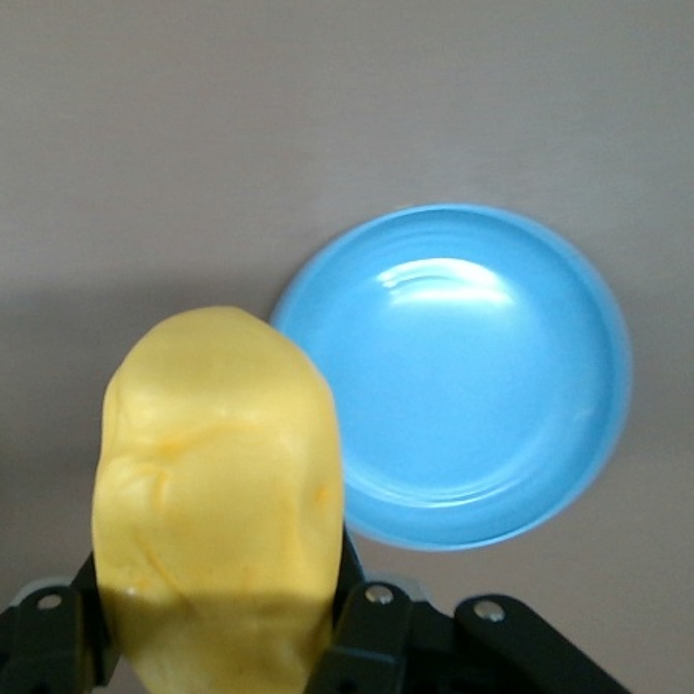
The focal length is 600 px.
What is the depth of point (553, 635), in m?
0.100
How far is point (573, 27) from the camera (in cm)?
32.9
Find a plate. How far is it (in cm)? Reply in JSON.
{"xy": [462, 335], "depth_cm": 35.0}
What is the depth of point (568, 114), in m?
0.334
